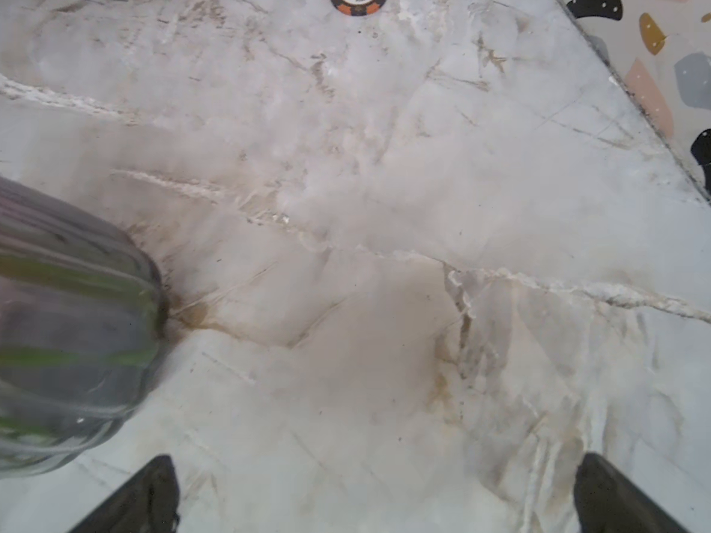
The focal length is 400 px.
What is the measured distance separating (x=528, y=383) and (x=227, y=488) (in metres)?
0.14

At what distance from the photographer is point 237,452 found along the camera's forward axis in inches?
7.38

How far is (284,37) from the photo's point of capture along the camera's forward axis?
0.26 metres

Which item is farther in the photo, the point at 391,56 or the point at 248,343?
the point at 391,56

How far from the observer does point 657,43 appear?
24.9cm

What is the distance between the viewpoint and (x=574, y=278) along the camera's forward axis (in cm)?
19.8

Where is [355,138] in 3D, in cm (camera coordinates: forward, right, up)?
(23.2, 0.1, 7.0)

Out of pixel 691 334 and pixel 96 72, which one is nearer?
pixel 691 334

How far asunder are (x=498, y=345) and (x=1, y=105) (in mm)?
321

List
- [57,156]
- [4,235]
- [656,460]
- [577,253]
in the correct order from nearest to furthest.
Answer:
[4,235] → [656,460] → [577,253] → [57,156]

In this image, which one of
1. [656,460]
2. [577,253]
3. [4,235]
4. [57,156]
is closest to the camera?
[4,235]

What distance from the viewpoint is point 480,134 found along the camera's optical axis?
0.23 metres

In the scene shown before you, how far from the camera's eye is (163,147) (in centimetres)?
23.9

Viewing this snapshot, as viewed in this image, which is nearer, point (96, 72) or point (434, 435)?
point (434, 435)

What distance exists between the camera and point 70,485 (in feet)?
0.62

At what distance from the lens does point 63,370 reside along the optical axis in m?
0.15

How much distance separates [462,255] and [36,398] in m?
0.18

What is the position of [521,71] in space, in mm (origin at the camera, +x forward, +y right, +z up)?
(237, 103, 112)

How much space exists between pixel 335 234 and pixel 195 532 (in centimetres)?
13.8

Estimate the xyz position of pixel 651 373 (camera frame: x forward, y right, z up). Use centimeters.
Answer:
(18.2, 13.8, -4.6)

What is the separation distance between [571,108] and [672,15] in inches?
3.64

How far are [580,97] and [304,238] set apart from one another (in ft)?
0.59

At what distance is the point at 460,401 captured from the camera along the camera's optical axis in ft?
0.61
